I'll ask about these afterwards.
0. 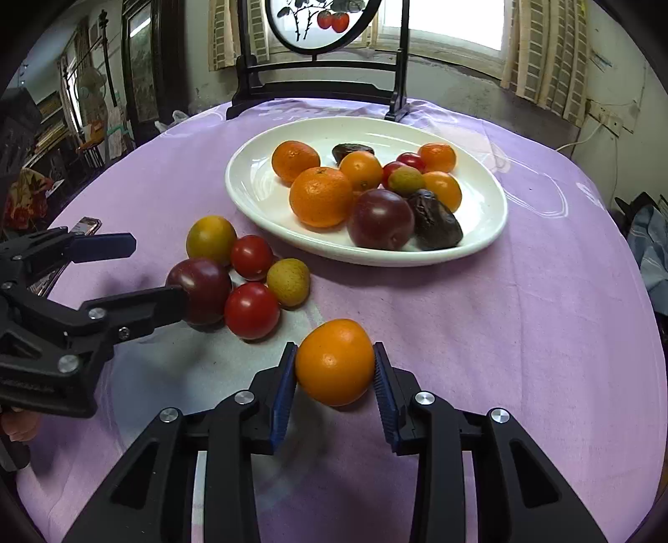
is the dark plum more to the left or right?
Left.
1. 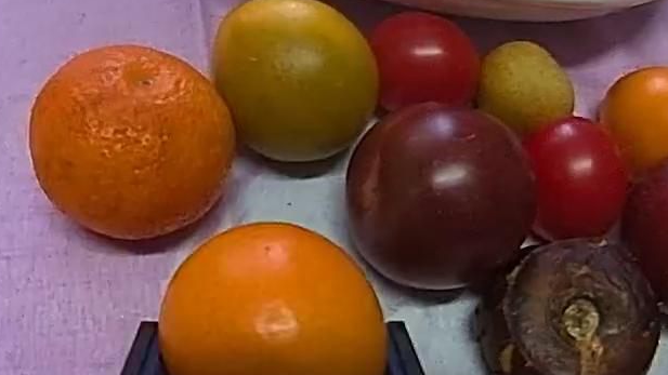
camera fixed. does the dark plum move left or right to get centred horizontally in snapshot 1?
Left.
